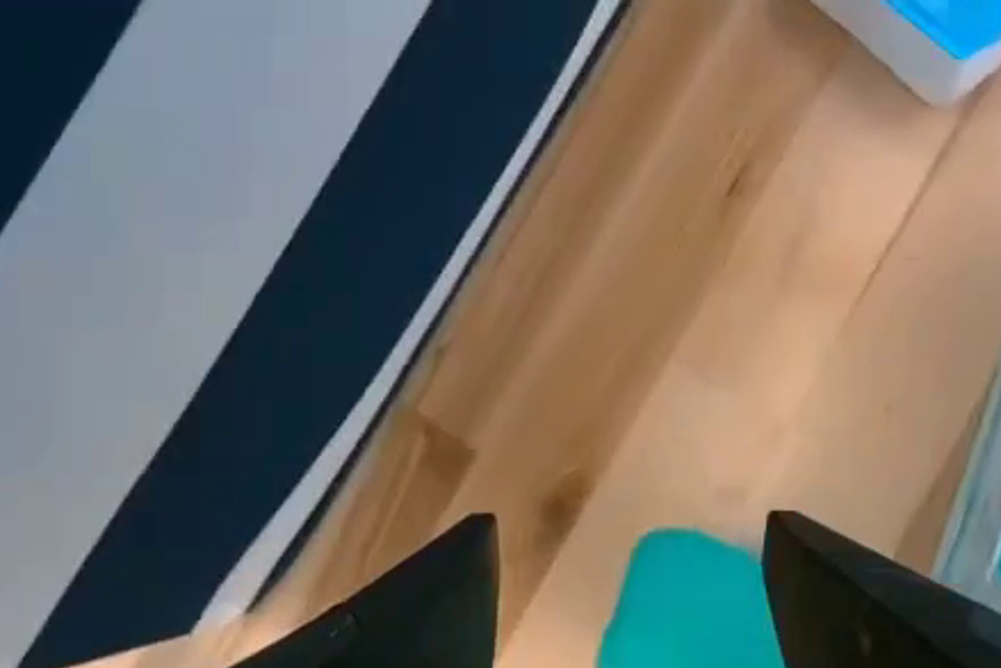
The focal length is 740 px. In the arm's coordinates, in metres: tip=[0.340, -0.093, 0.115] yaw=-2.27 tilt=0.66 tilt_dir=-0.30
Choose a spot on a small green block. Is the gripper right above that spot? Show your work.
Small green block: pixel (698, 644)
Where the gripper would land: (710, 569)
Error right in the picture ≈ -0.004 m
Error up in the picture ≈ -0.019 m
Picture right, in the arm's axes = (cos(yaw), sin(yaw)) = (cos(-2.27), sin(-2.27)) = (-0.644, -0.765)
Picture up, in the arm's axes = (-sin(yaw), cos(yaw)) = (0.765, -0.644)
Move = error right * picture right + error up * picture up = -0.004 * (-0.644, -0.765) + (-0.019) * (0.765, -0.644) = (-0.012, 0.015) m
New position = tip + move = (0.340, -0.093) + (-0.012, 0.015) = (0.328, -0.078) m
Distance to move = sqrt((-0.012)^2 + 0.015^2) = 0.019 m
Lined up (within 0.02 m)? 0.019 < 0.02, so yes
